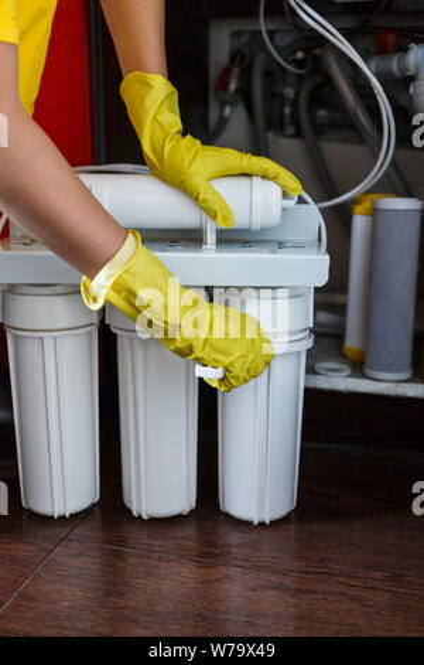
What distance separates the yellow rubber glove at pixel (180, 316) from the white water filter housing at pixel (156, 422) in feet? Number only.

0.6

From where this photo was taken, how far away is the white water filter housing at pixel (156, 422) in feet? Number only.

4.1

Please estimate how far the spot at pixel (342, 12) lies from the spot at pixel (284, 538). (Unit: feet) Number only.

3.0

